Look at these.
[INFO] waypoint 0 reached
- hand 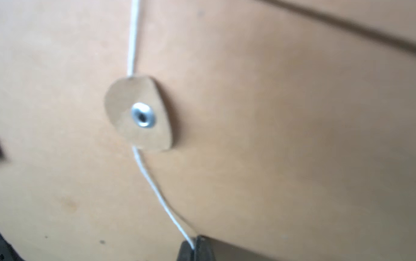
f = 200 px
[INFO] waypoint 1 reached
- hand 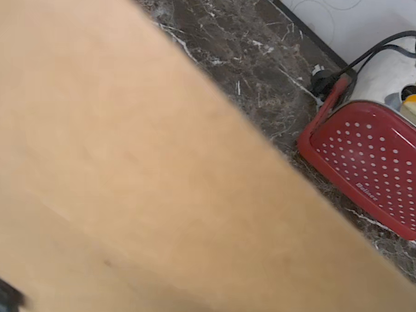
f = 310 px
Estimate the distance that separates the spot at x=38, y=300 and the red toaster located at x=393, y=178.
Approximately 17.5 inches.
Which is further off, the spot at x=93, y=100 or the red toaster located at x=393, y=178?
I think the red toaster located at x=393, y=178.
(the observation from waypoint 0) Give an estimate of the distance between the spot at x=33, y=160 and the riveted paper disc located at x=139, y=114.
Straight line: 2.7 inches.
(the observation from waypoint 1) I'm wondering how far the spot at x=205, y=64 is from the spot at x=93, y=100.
21.9 inches
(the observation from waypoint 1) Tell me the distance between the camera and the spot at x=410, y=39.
About 16.4 inches from the camera.
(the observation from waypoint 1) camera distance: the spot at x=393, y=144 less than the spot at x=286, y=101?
Yep
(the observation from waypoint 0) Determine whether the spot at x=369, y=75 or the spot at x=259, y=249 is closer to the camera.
The spot at x=369, y=75, by the look of it.
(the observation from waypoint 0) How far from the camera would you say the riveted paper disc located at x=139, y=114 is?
Somewhere near 2.4 inches.
